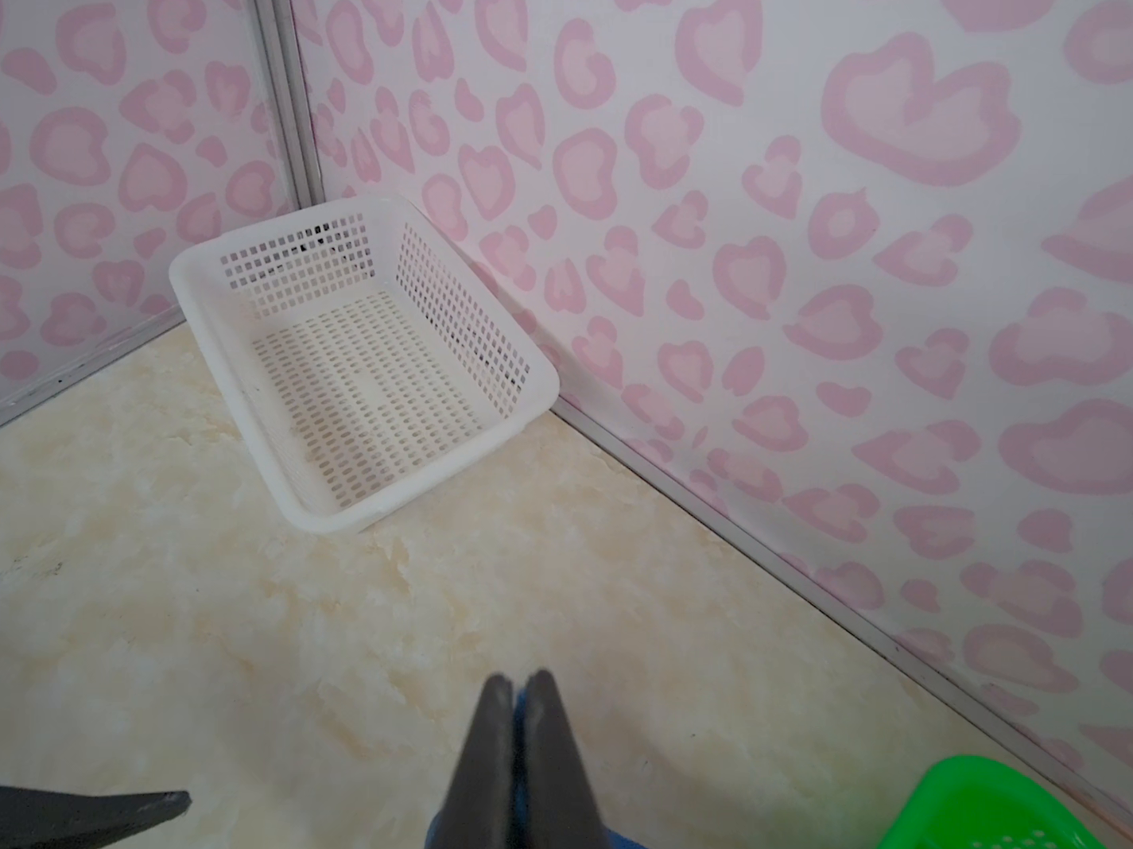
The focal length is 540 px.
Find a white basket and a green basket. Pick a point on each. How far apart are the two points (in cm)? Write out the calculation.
White basket: pixel (378, 371), depth ≈ 60.9 cm
Green basket: pixel (977, 822), depth ≈ 38.0 cm
Offset in the image plane ≈ 57.6 cm
Depth offset = 60.9 - 38.0 = 22.9 cm
Straight-line distance = sqrt(offset in the image plane^2 + depth offset^2) = sqrt(57.6^2 + 22.9^2) = 62.0 cm
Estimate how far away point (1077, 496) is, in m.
0.358
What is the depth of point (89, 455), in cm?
51.9
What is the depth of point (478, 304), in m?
0.565
